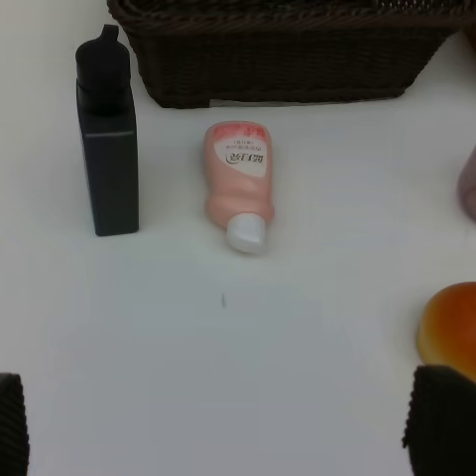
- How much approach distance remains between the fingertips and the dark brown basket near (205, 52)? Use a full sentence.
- Projected onto the approach axis, the distance from the fingertips to the dark brown basket near (205, 52) comes to 393 millimetres.
